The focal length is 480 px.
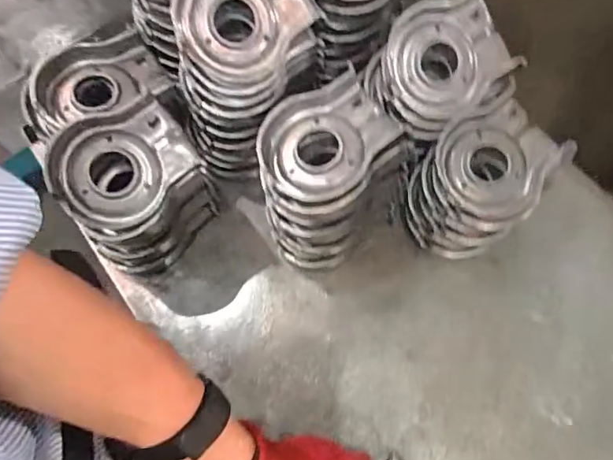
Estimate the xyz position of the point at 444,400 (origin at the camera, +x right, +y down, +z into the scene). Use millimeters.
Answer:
(137, 169, 456)

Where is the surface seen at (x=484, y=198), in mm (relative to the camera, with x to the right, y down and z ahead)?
(170, -29, 447)

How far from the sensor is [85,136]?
1.537 feet

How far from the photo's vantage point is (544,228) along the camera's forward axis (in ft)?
1.704

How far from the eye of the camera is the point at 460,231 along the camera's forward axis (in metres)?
0.466

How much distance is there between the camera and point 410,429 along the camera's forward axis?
17.65 inches

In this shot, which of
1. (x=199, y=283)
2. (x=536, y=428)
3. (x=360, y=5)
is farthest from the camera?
(x=199, y=283)

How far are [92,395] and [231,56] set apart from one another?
332 millimetres

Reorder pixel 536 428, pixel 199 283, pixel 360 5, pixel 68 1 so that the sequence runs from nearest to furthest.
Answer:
1. pixel 536 428
2. pixel 360 5
3. pixel 199 283
4. pixel 68 1

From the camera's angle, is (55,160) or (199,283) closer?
(55,160)

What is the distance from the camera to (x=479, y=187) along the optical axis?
448 mm

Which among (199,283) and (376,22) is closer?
(376,22)

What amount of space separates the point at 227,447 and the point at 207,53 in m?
0.350

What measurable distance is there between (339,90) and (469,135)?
0.133 m

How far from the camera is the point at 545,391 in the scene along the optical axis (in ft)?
1.455

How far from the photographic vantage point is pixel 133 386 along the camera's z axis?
27.8 centimetres

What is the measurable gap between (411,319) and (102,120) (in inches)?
13.98

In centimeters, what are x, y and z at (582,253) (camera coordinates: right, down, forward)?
(30.5, 2.5, 50.3)

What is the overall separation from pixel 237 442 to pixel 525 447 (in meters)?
0.281

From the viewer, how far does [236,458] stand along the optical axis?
1.048ft

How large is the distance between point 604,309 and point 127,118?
50.7cm

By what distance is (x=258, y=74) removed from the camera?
0.477m

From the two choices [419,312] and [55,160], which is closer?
[55,160]
